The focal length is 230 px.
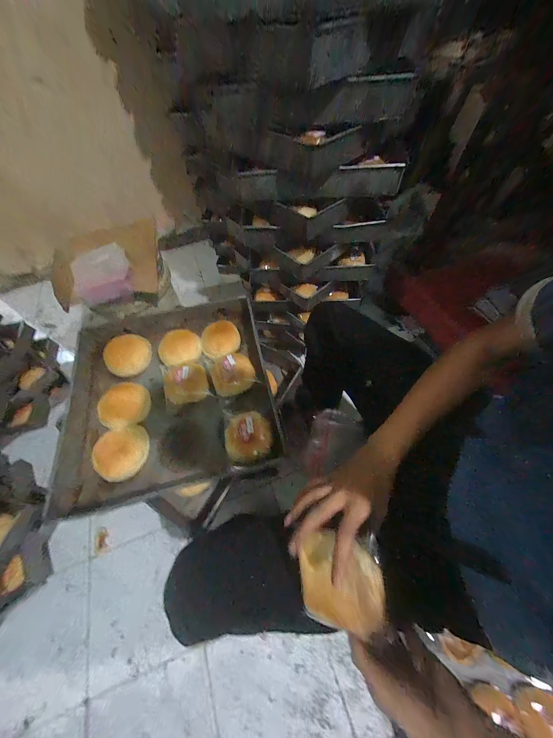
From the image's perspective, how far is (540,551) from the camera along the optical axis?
25.9 centimetres

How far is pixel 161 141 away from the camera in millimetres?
859

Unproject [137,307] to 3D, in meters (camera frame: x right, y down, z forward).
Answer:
(-0.466, -0.208, 0.785)

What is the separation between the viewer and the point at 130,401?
476mm

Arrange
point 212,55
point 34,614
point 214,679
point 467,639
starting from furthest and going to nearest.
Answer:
point 34,614 → point 214,679 → point 212,55 → point 467,639

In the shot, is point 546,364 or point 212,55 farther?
point 212,55

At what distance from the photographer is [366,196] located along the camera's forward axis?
0.552 meters

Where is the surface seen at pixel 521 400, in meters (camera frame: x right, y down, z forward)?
(0.321, 0.041, 0.306)

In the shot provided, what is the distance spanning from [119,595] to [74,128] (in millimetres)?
1622

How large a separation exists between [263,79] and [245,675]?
1.226m

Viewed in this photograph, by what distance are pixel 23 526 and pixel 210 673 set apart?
0.629m

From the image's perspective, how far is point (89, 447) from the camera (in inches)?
18.86

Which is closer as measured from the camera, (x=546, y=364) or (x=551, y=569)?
(x=551, y=569)

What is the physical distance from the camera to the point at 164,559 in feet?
2.274

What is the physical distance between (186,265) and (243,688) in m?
1.900

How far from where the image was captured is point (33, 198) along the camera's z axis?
42.66 inches

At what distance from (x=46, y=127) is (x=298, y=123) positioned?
116.5 centimetres

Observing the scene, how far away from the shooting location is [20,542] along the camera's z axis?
0.633m

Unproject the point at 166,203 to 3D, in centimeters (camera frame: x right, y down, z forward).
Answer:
(-54.5, -81.6, 115.2)

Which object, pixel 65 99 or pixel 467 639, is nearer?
pixel 467 639

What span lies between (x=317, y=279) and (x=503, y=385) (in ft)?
1.876

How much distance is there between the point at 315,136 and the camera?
0.469 meters

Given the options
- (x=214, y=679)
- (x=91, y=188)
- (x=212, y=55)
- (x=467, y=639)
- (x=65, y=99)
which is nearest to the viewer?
(x=467, y=639)
